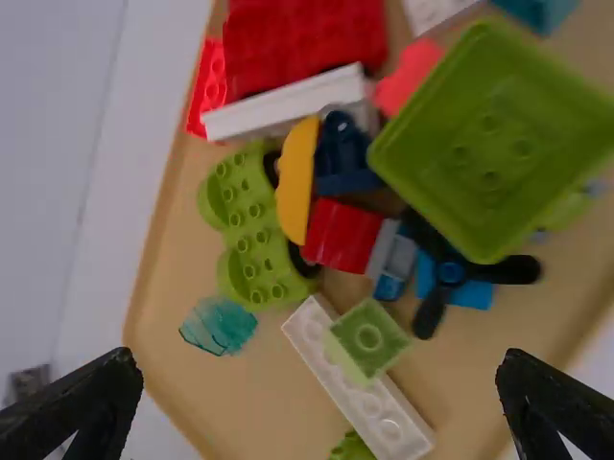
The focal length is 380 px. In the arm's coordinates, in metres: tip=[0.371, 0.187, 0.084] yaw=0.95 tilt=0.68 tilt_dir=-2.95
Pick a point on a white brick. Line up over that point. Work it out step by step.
White brick: pixel (395, 427)
Where the gripper would land: (414, 307)
Offset right in the image ≈ -0.014 m
Offset up in the image ≈ -0.067 m
Image right, in the arm's axes = (cos(yaw), sin(yaw)) = (cos(0.95), sin(0.95)) = (0.582, 0.813)
Image up, in the arm's axes = (-sin(yaw), cos(yaw)) = (-0.813, 0.582)
Move = offset right × image right + offset up × image up = -0.014 × (0.582, 0.813) + (-0.067) × (-0.813, 0.582) = (0.046, -0.050) m
New position = tip + move = (0.371, 0.187) + (0.046, -0.050) = (0.417, 0.137) m
Distance to move = √(0.046² + (-0.050)²) = 0.068 m
Lined up before moving (within 0.02 m)? 0.068 ≥ 0.02, so no
